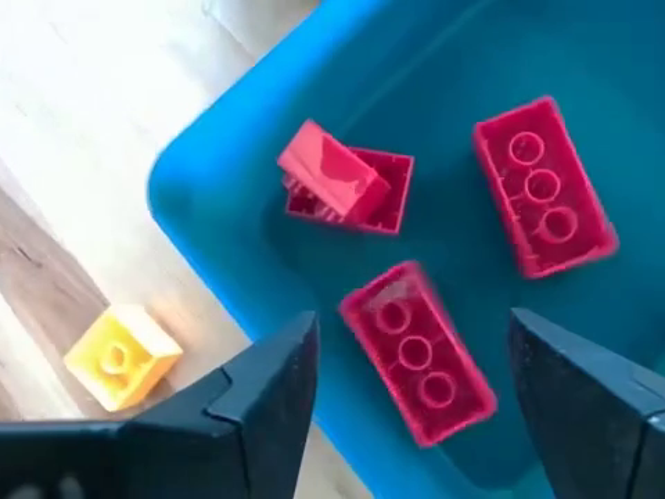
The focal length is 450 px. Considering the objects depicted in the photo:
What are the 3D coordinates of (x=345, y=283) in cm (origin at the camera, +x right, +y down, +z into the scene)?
(0.7, 1.6, 20.6)

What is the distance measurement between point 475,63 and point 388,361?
5.57 inches

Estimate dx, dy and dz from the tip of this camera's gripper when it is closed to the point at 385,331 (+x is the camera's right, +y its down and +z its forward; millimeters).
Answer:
(1, 14, 72)

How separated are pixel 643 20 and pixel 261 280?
0.666 feet

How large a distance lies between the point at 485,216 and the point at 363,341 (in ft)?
0.254

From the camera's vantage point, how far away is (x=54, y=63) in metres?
0.258

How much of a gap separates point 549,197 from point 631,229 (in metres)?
0.043

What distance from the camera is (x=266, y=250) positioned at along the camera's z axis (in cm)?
21.0

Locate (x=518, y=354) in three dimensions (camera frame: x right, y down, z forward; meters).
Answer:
(0.040, 0.022, 0.093)

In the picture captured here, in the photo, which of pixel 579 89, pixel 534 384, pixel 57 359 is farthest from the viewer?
pixel 57 359

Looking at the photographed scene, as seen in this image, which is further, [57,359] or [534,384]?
[57,359]

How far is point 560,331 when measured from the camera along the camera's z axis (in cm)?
8.6

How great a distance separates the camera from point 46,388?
23.5cm

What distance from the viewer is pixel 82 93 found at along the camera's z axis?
251 mm

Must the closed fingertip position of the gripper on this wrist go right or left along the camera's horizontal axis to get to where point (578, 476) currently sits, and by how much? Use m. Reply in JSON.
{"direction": "right", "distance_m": 0.021}

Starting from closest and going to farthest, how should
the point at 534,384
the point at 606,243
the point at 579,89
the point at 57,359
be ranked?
the point at 534,384 → the point at 606,243 → the point at 579,89 → the point at 57,359

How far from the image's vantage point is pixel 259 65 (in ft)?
0.515

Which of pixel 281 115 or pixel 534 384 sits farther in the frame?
pixel 281 115

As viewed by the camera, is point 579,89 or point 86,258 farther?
point 86,258

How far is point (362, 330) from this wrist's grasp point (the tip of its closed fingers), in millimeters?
75

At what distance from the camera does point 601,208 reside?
169mm

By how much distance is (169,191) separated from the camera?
0.161m

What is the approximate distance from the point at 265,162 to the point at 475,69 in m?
0.106

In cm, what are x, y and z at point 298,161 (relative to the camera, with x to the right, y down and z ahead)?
(-1.2, -3.2, 16.6)

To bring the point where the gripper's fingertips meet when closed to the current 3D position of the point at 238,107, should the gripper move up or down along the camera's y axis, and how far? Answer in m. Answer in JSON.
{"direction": "up", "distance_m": 0.070}

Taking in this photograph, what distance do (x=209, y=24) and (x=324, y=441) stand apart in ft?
0.707

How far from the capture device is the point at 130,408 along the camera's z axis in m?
0.223
